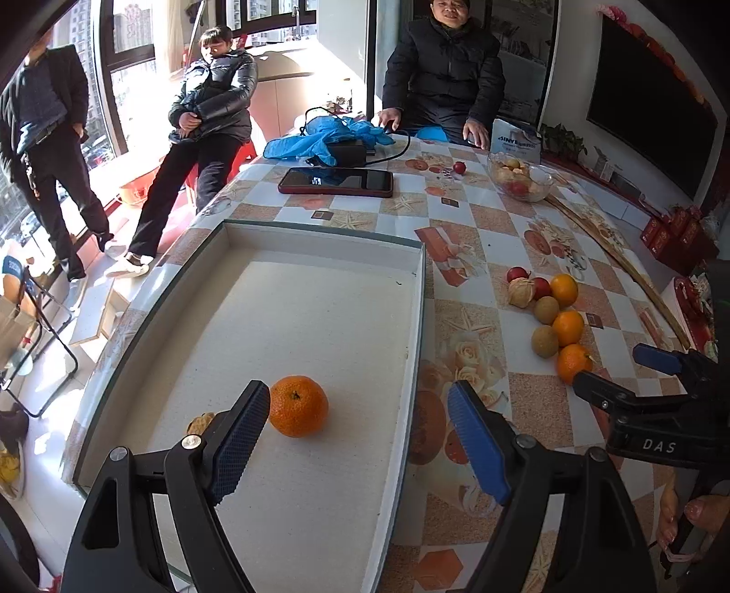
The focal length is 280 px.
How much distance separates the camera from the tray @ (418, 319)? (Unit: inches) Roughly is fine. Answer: Approximately 7 inches.
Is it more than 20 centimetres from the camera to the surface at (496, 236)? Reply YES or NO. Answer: YES
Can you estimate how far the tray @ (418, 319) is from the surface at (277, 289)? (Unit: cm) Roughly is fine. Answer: About 13 centimetres, straight-line.
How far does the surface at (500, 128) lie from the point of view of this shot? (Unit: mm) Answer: Maybe 1255 millimetres.
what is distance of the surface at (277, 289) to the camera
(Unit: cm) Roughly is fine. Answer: 24 centimetres.
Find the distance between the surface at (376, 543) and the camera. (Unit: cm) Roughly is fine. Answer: Roughly 12 centimetres from the viewpoint.
